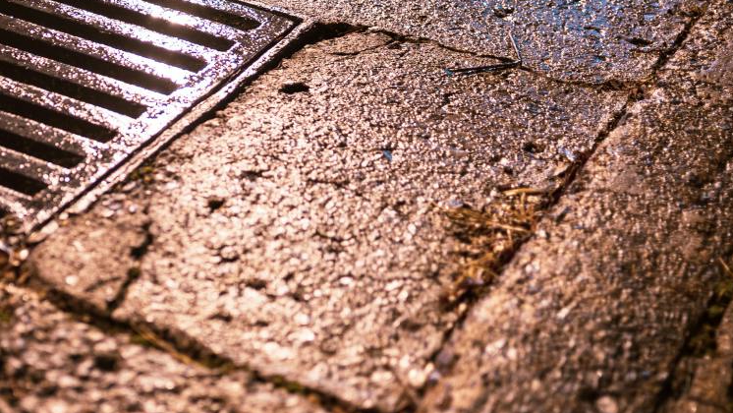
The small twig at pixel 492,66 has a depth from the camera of 1.47 m.
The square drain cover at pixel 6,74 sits 1.43 m from the camera.
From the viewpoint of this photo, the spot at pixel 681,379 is 1.16 m away.
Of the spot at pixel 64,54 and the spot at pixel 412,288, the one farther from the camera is the spot at pixel 64,54.
